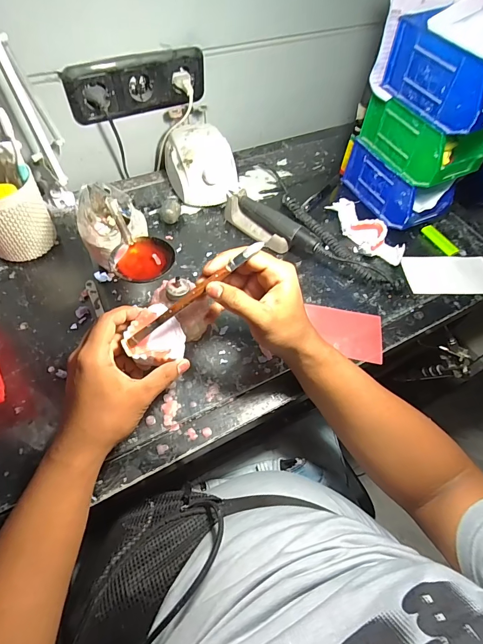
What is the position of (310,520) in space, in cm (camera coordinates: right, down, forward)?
(7.1, 20.3, 35.8)

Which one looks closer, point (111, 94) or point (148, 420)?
point (148, 420)

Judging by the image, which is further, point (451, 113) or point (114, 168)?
point (114, 168)

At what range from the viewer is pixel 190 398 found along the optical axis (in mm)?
418

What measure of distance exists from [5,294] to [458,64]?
642 millimetres

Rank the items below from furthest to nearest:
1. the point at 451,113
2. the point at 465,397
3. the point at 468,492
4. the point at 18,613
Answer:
the point at 465,397 > the point at 451,113 > the point at 468,492 > the point at 18,613

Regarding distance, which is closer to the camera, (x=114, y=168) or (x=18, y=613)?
(x=18, y=613)

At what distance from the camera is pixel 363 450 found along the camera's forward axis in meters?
0.399

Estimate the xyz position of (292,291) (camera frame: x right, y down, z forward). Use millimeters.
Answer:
(53, -32, 364)

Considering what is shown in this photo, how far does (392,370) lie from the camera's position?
0.693 m

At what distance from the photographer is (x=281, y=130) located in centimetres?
79.7

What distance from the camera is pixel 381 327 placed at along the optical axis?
1.615 feet

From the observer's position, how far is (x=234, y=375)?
1.434 ft

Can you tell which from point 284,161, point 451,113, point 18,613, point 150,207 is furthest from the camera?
point 284,161

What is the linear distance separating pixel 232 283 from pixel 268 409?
0.157 meters

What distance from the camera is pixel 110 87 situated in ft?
1.726

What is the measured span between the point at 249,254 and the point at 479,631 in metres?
0.323

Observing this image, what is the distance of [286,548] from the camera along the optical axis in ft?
1.067

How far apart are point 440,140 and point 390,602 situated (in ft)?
1.687

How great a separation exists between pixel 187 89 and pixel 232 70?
0.674ft

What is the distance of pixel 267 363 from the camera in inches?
17.69

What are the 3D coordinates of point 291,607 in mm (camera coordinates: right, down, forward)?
(41, 231, 283)

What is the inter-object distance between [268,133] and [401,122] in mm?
364
